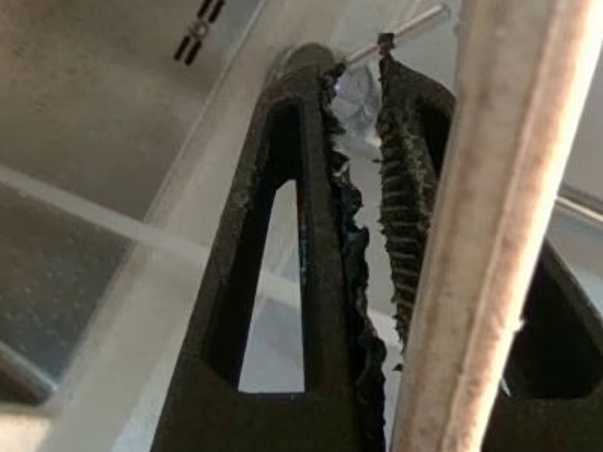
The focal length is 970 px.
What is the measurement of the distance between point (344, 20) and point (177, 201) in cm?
19.9

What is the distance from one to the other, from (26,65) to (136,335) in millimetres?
184

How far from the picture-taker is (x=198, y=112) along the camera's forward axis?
1.946ft

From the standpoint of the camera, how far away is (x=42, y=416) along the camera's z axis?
1.833 ft

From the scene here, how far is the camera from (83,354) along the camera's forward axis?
0.575 metres

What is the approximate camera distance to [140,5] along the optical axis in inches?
24.05

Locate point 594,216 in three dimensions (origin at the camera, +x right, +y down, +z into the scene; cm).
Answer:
(16.8, -0.7, 57.5)

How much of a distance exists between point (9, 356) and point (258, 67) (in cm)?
22.6

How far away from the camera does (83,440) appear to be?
60.4 cm

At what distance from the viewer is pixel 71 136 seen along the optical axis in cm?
60.0

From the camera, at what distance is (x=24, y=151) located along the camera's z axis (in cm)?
60.2

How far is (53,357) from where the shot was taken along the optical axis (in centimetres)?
57.3

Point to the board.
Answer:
(523,85)

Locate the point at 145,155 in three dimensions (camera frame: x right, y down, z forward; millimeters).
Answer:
(-97, -43, 591)

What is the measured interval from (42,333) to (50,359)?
0.052 feet
